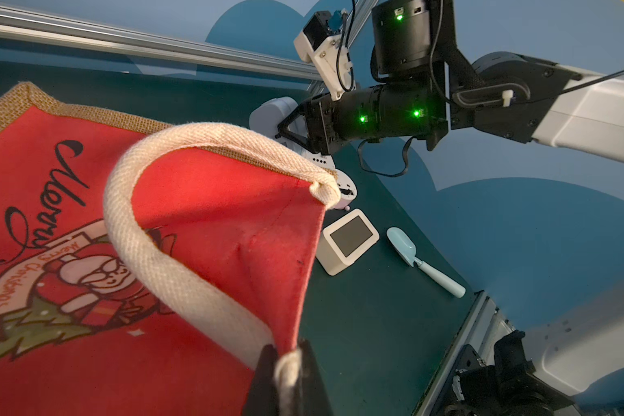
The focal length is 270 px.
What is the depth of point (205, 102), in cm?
56.6
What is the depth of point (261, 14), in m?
0.602
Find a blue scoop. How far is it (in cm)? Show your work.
Position in the image: (424, 262)
Opposite edges: (386, 230), (459, 297)
Apparent size = sqrt((459 - 386)^2 + (297 - 230)^2) = 99 px
Physical size ≈ 21.0 cm
Depth = focal length * physical size / apparent size = 270 * 21.0 / 99 = 57.3 cm
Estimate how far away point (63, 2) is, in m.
0.418
